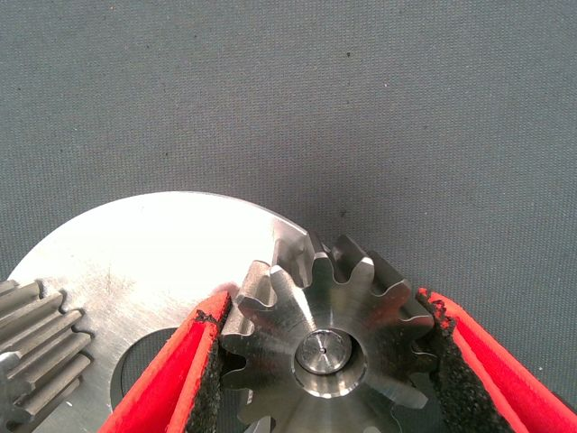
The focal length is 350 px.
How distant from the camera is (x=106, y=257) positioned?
0.348 ft

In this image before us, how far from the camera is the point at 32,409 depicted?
87 mm

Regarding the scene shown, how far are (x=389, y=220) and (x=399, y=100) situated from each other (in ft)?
0.125

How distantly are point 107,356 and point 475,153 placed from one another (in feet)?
0.447

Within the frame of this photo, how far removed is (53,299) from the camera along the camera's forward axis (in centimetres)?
10.2

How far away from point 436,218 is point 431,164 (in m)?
0.018

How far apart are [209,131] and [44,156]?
5.2 centimetres

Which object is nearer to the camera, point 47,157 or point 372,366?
point 372,366

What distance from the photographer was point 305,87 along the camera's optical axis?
0.107 meters

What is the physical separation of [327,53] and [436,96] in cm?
3.7

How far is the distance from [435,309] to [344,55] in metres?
0.078

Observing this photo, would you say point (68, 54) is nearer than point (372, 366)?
No

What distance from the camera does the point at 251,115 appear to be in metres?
0.107

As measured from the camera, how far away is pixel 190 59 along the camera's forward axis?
0.103 metres

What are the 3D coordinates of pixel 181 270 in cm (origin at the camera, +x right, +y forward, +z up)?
(-3.5, 10.7, -1.8)

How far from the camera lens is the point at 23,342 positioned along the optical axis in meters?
0.090

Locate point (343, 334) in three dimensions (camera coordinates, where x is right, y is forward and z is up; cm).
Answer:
(1.1, 7.9, -2.8)

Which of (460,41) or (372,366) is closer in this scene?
(372,366)

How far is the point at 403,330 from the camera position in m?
0.076

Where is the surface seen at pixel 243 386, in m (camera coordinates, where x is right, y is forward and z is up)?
(-0.011, 0.078, -0.040)

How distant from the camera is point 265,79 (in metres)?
0.105
